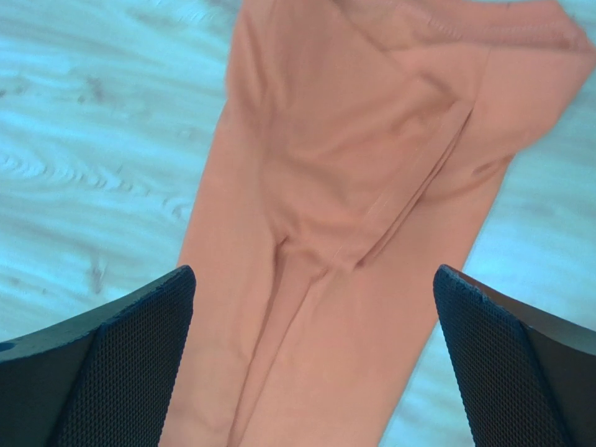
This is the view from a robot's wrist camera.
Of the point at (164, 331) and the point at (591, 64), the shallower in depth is the point at (164, 331).
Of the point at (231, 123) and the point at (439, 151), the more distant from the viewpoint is the point at (231, 123).
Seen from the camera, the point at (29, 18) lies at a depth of 40cm.
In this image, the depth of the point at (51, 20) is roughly 39cm.
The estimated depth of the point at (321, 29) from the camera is 32cm.
